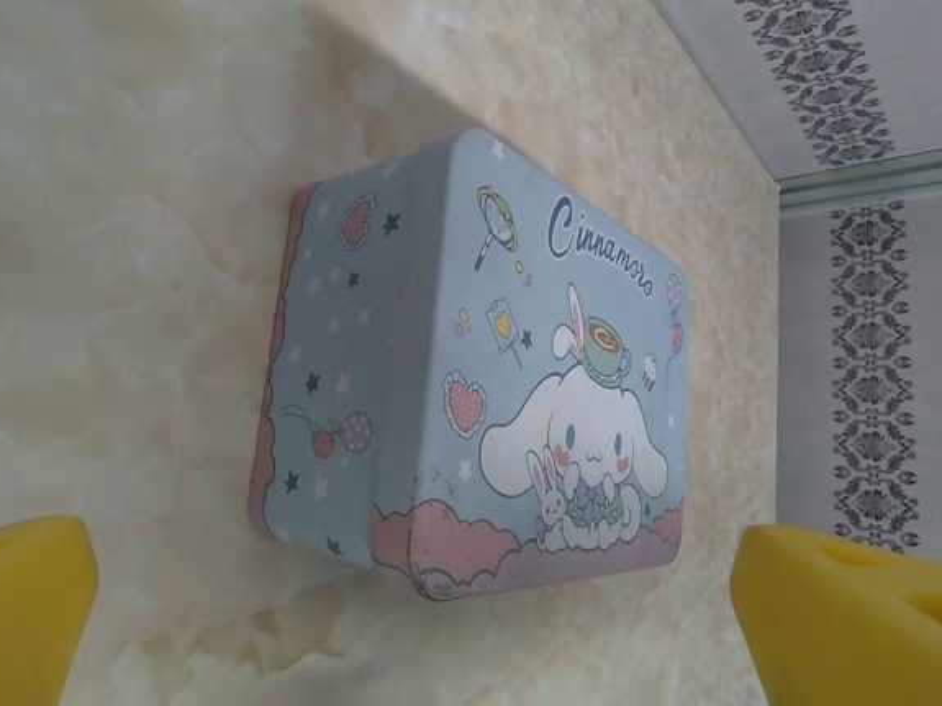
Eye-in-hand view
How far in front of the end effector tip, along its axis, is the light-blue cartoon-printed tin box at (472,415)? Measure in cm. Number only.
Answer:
7.6
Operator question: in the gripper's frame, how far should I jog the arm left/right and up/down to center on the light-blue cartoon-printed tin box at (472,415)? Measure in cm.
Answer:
right by 1.6, down by 2.8
